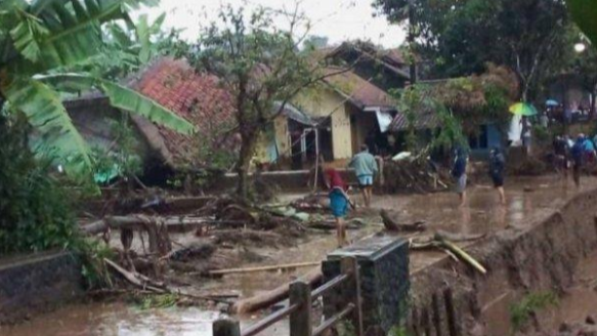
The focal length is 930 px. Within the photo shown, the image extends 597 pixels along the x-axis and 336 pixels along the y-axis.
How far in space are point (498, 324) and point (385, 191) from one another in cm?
1148

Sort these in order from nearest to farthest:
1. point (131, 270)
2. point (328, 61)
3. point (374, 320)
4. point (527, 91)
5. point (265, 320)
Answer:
point (265, 320), point (374, 320), point (131, 270), point (328, 61), point (527, 91)

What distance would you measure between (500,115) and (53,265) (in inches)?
873

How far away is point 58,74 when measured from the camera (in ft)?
36.5

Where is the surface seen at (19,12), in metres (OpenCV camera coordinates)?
(-2.79, -1.55, 9.24)

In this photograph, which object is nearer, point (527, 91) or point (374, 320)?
point (374, 320)

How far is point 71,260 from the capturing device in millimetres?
10547

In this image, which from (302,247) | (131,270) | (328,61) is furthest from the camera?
(328,61)

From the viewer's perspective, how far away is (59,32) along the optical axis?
986cm

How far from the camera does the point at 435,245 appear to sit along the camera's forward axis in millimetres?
13588

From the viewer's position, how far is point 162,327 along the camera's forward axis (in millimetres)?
9241

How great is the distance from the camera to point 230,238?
15.4 m

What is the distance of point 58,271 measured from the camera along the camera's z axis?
34.0 ft

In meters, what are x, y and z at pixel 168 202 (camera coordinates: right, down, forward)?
(-2.91, 0.77, 20.68)

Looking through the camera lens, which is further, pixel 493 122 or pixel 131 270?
pixel 493 122

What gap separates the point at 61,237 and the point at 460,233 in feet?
24.8

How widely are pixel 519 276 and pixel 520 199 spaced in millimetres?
6703

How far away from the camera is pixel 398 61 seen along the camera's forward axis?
1445 inches

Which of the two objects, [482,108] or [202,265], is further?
[482,108]

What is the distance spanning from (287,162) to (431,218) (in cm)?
1341

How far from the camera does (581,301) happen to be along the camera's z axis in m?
17.9

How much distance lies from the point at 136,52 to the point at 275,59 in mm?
6172

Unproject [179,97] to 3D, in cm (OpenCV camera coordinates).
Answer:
(-334, -197, 2599)
